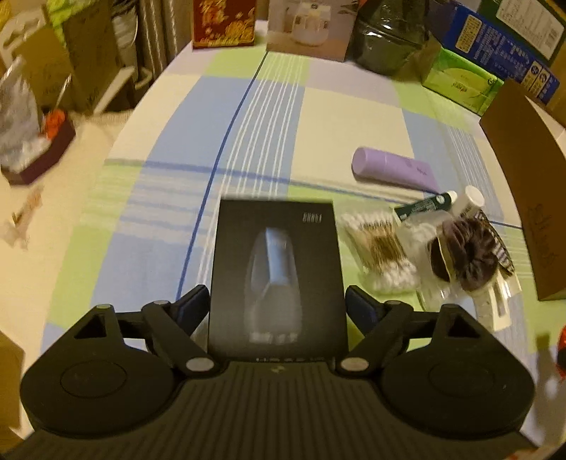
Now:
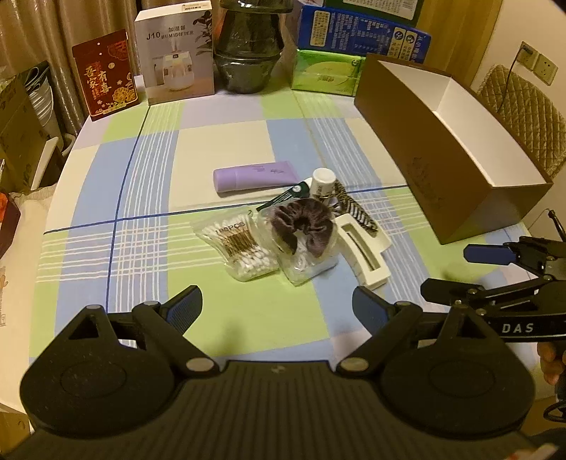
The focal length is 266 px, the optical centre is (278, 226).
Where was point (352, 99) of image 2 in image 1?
[478, 118]
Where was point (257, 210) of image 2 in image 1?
[397, 211]
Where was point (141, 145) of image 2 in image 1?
[257, 89]
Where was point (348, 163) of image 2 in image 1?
[479, 186]
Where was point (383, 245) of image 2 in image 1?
[511, 290]
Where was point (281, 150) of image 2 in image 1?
[418, 148]
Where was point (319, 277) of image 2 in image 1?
hidden
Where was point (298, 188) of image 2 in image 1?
[441, 199]
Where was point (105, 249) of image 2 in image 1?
[192, 202]
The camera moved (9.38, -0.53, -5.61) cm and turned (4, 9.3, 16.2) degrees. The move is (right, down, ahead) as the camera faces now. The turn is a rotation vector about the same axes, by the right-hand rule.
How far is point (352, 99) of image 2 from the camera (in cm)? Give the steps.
Same point in image 1: (478, 118)
Lens distortion: too large to triangulate
Depth by eye: about 49.7 cm
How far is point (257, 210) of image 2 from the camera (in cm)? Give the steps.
Same point in image 1: (397, 211)
Lens distortion: too large to triangulate
Depth by eye: about 31.4 cm
